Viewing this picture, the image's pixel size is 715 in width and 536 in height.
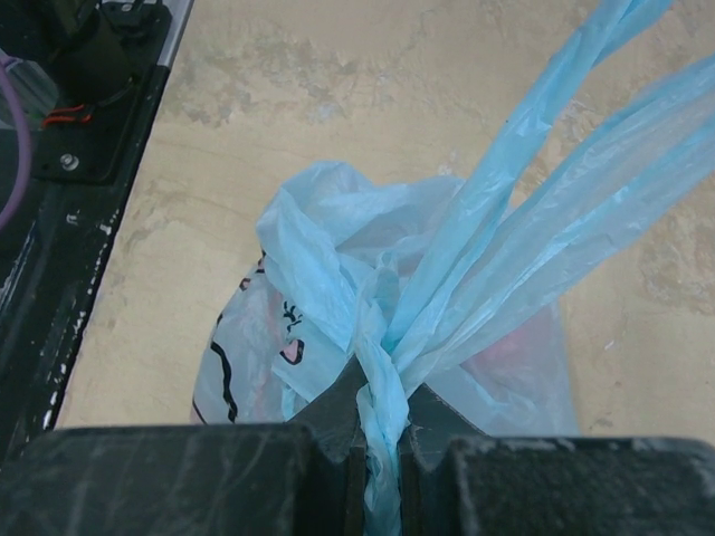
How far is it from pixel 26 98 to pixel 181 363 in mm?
281

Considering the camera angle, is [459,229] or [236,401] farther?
[236,401]

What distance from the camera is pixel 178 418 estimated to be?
335 millimetres

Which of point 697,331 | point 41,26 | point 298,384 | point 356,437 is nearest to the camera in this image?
point 356,437

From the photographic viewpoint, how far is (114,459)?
0.033 meters

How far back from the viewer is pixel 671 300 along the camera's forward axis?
1.086 feet

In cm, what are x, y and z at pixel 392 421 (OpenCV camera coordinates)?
(0.6, 2.7, 8.6)

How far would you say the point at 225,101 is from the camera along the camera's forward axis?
440mm

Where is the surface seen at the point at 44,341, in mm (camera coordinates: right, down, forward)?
(-226, 53, 362)

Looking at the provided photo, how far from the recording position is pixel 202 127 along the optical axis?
430 millimetres

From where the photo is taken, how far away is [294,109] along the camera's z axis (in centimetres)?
42.9

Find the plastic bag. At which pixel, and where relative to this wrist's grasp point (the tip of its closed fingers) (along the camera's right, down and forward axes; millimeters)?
(298, 268), offset (-32, -28, 52)

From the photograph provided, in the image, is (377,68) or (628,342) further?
(377,68)

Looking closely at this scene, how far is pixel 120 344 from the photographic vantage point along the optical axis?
36.0cm

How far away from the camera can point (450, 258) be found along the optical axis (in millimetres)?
122

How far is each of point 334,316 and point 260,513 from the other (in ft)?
0.491

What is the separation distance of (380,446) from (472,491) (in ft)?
0.182

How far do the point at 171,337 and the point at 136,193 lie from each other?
0.431 feet
